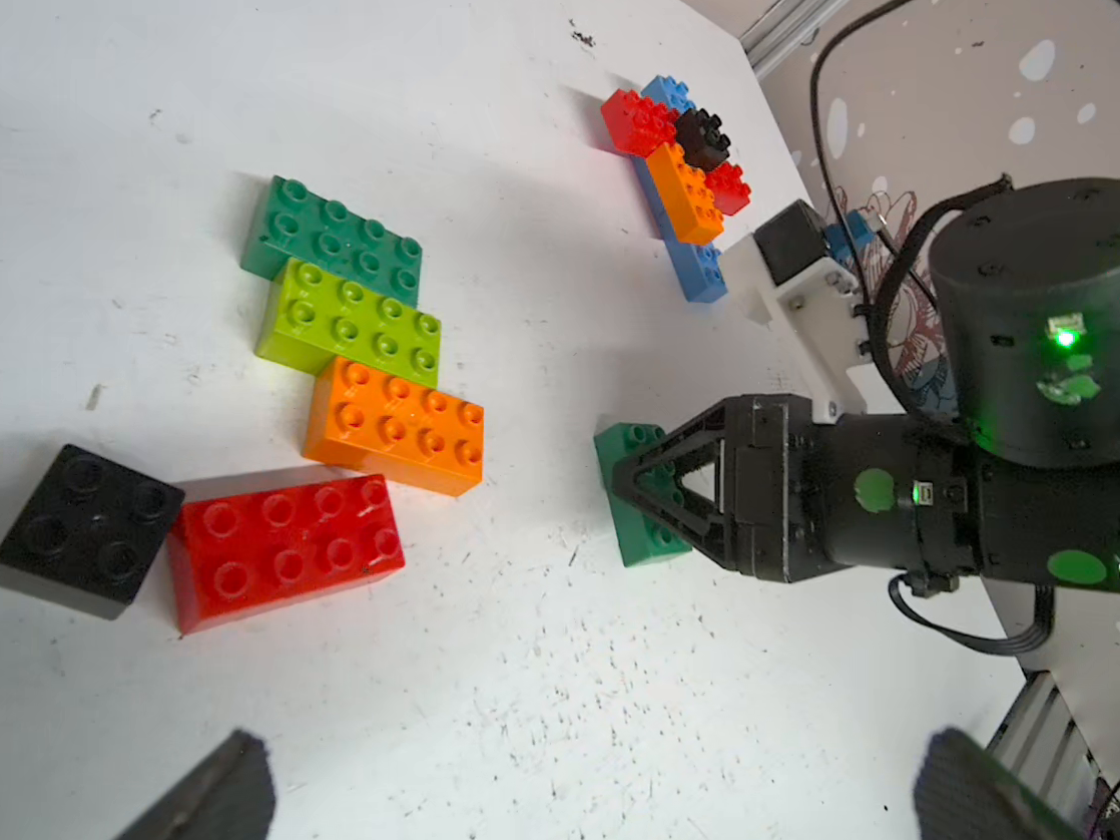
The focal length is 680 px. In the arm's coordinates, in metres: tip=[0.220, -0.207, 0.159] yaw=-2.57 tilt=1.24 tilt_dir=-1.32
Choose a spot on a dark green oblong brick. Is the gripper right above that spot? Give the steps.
Dark green oblong brick: at (335, 234)
Spot straight below the gripper: (227, 838)
Error right in the picture ~ -0.026 m (as if seen from straight overhead; perspective puts the point's pixel right of the landing spot)
Error up in the picture ~ 0.182 m
Picture right, in the arm's axes = (cos(yaw), sin(yaw)) = (cos(-2.57), sin(-2.57)) = (-0.841, -0.541)
Picture up, in the arm's axes = (-sin(yaw), cos(yaw)) = (0.541, -0.841)
Move = error right * picture right + error up * picture up = -0.026 * (-0.841, -0.541) + 0.182 * (0.541, -0.841) = (0.120, -0.139) m
Goal = tip + move = (0.220, -0.207) + (0.120, -0.139) = (0.340, -0.346) m
Length of the move = sqrt(0.120**2 + (-0.139)**2) = 0.184 m
Lined up (within 0.02 m)? 0.184 >= 0.02, so no
